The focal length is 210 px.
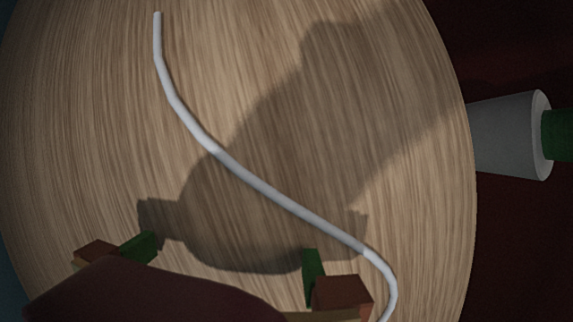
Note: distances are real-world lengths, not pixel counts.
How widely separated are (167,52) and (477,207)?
0.554 metres

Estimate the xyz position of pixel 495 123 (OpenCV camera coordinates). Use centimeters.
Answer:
(20.8, -3.7, 12.7)

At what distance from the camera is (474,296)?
0.287 meters

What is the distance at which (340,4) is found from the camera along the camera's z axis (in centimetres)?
9.4

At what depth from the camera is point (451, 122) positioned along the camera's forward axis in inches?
3.89

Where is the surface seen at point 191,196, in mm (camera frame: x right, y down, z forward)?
(-51, 19, 101)

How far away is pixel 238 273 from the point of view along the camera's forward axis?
0.104m

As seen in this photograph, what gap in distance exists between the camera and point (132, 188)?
0.330 ft

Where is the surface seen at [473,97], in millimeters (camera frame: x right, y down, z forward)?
(353, -119, 265)

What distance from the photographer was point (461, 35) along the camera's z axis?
0.757 ft

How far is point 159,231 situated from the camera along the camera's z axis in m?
0.102

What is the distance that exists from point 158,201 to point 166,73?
72mm

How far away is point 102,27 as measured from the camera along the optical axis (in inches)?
3.64

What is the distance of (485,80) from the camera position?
0.219 meters
